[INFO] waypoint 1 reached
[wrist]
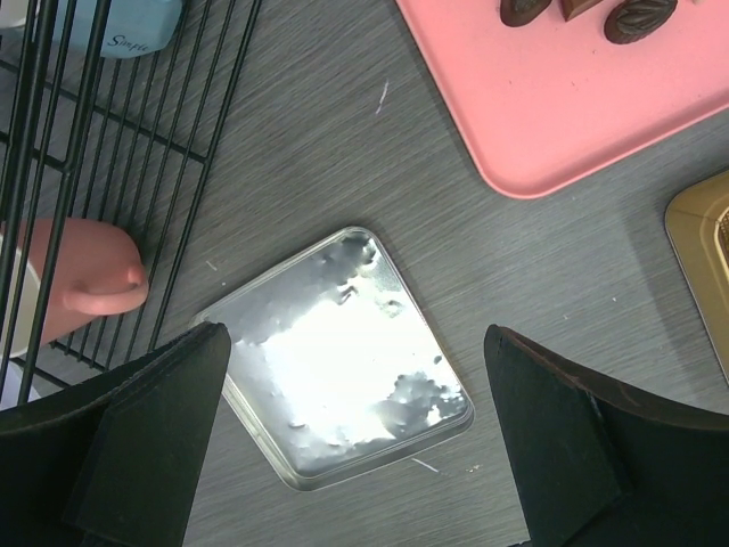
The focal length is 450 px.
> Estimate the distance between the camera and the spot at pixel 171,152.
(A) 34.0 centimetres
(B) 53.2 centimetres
(A) 34.0 centimetres
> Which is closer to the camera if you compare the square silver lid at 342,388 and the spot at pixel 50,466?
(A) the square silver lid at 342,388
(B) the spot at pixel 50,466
(B) the spot at pixel 50,466
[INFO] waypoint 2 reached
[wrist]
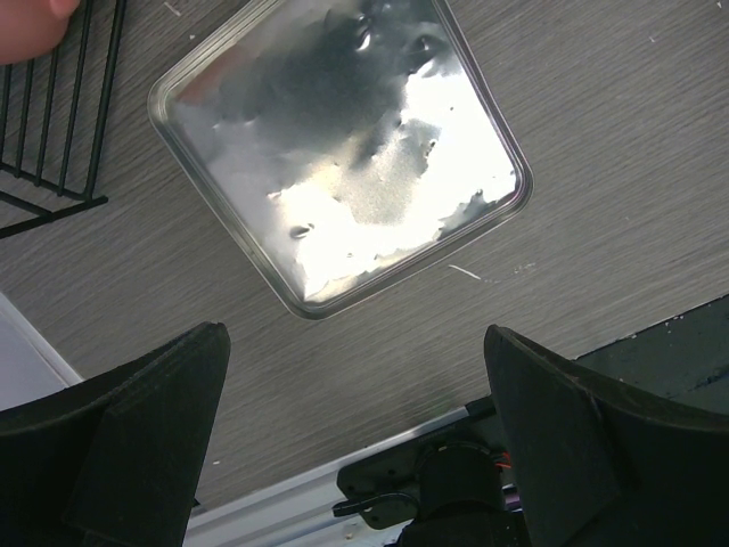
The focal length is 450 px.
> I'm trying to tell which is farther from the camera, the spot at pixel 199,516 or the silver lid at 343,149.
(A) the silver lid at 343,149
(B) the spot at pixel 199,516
(B) the spot at pixel 199,516
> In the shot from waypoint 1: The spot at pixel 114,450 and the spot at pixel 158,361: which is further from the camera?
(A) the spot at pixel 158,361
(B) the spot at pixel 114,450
(A) the spot at pixel 158,361
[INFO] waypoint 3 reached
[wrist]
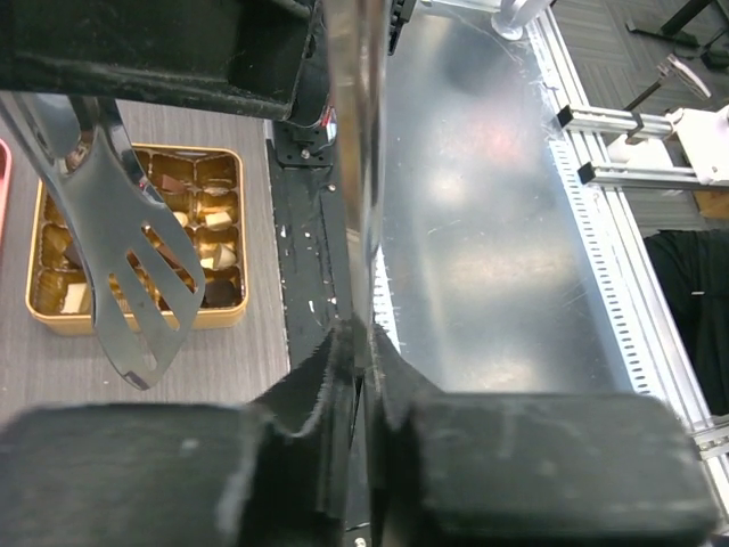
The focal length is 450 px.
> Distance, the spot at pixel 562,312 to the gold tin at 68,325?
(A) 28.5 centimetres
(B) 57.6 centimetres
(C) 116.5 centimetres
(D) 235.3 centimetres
(B) 57.6 centimetres
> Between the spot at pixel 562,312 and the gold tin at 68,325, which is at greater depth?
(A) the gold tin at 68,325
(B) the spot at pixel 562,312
(B) the spot at pixel 562,312
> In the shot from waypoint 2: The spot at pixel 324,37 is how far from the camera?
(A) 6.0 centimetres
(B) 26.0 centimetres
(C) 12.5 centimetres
(B) 26.0 centimetres
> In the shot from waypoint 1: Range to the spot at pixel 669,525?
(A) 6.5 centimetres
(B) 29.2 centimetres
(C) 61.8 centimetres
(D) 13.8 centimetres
(A) 6.5 centimetres
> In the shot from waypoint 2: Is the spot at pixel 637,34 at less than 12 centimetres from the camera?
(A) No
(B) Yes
(A) No
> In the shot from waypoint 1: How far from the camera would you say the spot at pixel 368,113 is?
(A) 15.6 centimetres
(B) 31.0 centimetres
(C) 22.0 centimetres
(B) 31.0 centimetres
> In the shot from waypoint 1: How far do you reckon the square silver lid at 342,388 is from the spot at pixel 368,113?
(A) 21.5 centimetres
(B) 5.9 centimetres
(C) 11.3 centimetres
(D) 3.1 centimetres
(A) 21.5 centimetres
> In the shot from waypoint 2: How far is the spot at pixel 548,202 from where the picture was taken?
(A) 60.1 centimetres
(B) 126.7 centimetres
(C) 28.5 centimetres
(C) 28.5 centimetres
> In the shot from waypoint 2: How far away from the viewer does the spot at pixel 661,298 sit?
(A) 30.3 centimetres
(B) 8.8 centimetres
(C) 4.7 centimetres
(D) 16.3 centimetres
(A) 30.3 centimetres
